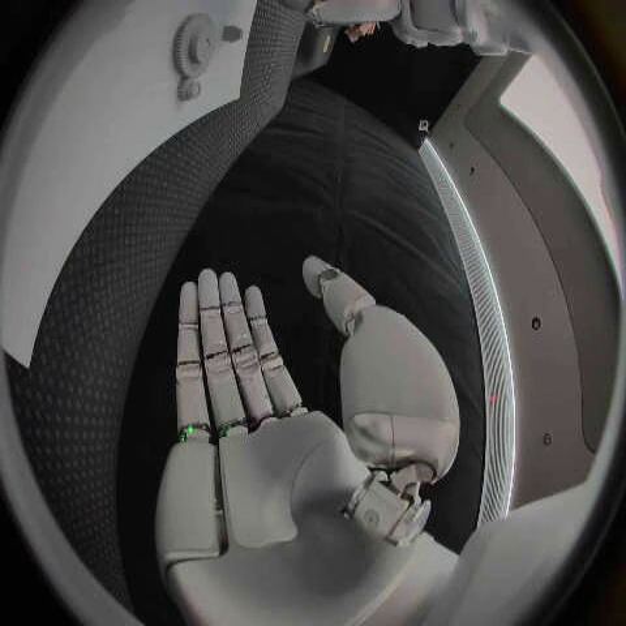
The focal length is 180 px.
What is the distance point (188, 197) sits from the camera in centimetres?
21.2

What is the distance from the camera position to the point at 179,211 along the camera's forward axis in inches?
7.92

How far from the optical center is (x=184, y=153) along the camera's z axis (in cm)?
16.1

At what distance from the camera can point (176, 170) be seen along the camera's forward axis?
0.525ft

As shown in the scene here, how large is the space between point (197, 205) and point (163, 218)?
96mm

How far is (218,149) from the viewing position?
0.794 feet

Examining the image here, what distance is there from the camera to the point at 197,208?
25.3cm

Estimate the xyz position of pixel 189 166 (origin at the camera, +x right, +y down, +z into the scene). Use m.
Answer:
(-0.169, -0.167, 0.185)

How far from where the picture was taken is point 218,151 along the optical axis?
24.7 cm

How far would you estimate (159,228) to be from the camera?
0.17 meters

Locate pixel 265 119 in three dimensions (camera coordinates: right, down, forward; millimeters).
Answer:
(-131, -476, 408)

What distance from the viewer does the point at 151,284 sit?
18.0 cm

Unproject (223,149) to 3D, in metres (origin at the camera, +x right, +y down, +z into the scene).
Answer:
(-0.162, -0.252, 0.261)
